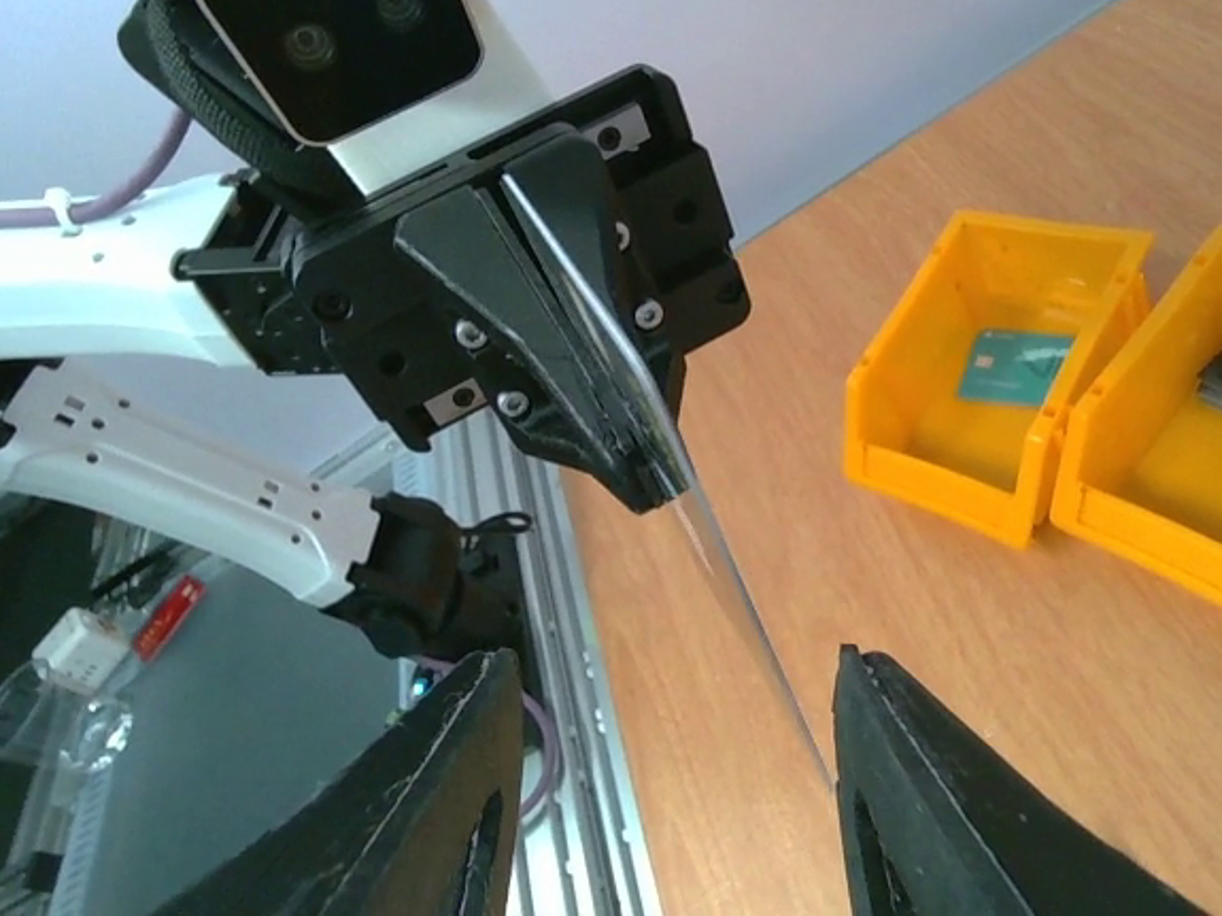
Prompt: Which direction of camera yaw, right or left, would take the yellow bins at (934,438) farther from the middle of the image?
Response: left

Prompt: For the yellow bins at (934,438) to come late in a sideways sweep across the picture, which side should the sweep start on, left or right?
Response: left

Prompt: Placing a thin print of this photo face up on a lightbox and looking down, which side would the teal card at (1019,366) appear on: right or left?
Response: right

